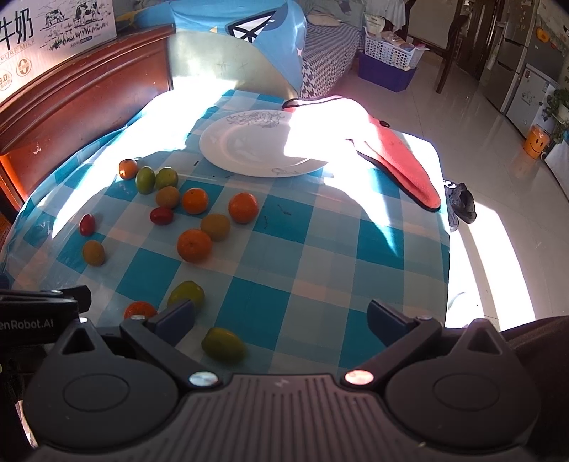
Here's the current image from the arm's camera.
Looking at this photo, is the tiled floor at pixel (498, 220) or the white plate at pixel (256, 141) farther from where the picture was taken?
My answer is the tiled floor.

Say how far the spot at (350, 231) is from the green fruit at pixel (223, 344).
Roughly 18.2 cm.

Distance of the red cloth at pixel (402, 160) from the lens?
I'd say 33.8 cm.

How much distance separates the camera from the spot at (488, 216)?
Approximately 82.3 cm.

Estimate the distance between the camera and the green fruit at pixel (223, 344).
Approximately 18.8 cm.

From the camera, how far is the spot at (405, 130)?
I'd say 116.5 cm.

